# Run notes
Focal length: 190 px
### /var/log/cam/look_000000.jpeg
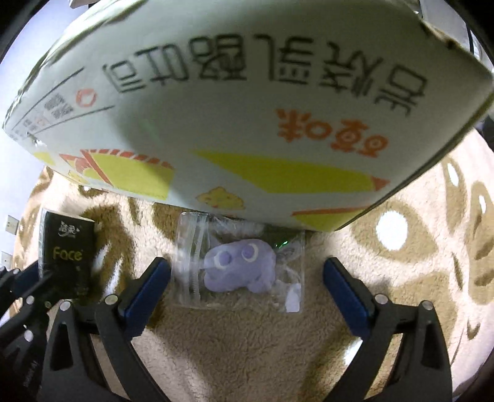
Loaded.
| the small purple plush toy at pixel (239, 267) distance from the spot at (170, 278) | 4 cm |
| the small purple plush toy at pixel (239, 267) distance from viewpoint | 10 cm |
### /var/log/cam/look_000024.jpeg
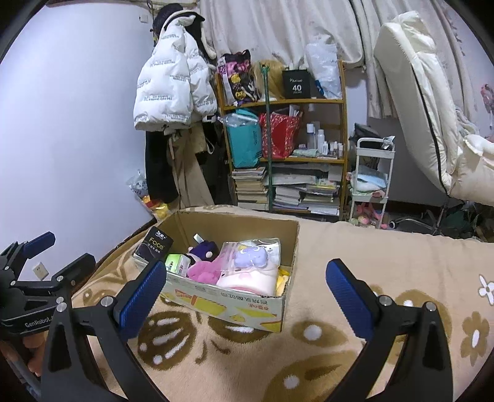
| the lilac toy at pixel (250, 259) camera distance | 22 cm |
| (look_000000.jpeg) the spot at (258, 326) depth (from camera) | 9 cm |
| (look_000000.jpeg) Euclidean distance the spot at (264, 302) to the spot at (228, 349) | 4 cm |
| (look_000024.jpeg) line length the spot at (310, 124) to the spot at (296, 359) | 106 cm |
